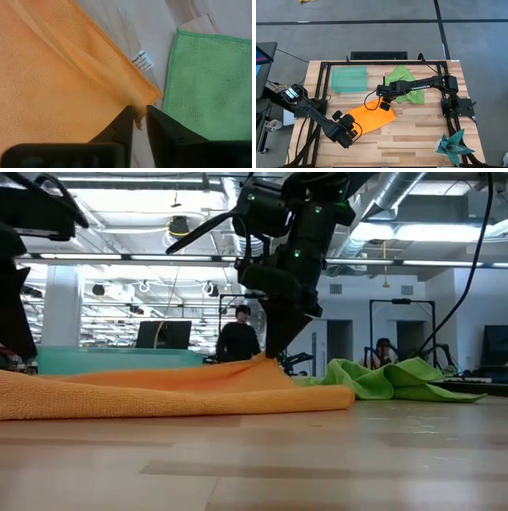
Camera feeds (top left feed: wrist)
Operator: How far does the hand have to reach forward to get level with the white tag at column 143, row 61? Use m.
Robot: 0.069 meters
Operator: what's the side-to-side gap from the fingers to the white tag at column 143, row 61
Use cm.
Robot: right: 1.0 centimeters
